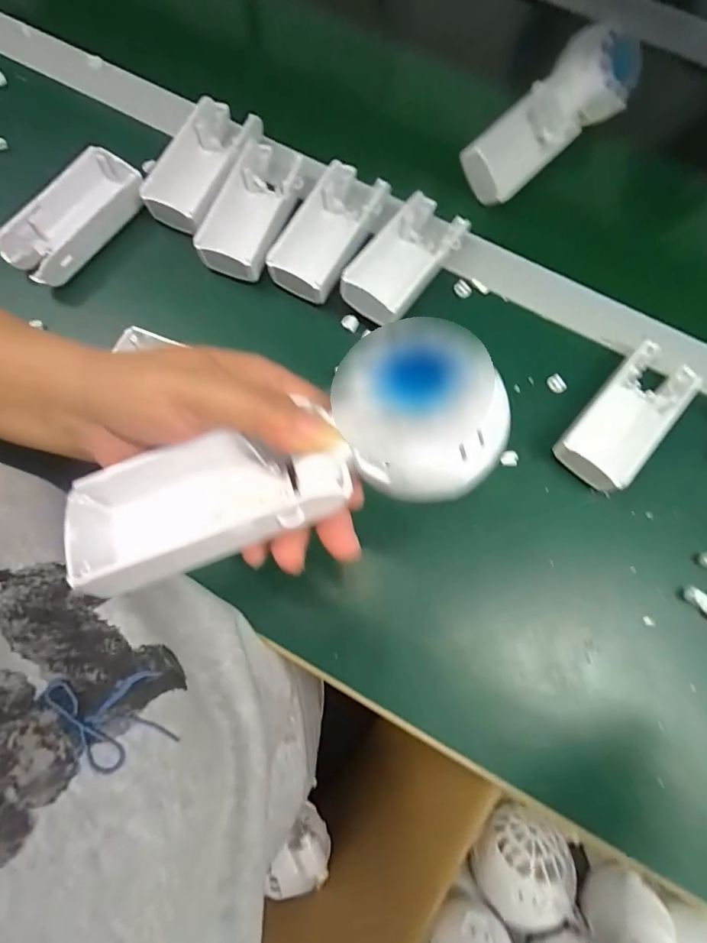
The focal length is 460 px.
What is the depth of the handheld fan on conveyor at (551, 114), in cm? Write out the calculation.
Edge pixels: (634, 38), (477, 199)
Physical size ≈ 18.1 cm
Size in the image = sqrt((634 - 477)^2 + (199 - 38)^2) = 225 px
Distance = focal length * physical size / size in the image = 460 * 18.1 / 225 = 37.0 cm
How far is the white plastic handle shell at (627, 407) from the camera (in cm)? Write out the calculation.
Edge pixels: (684, 365), (592, 488)
Physical size ≈ 10.5 cm
Size in the image = sqrt((684 - 592)^2 + (488 - 365)^2) = 154 px
Distance = focal length * physical size / size in the image = 460 * 10.5 / 154 = 31.4 cm
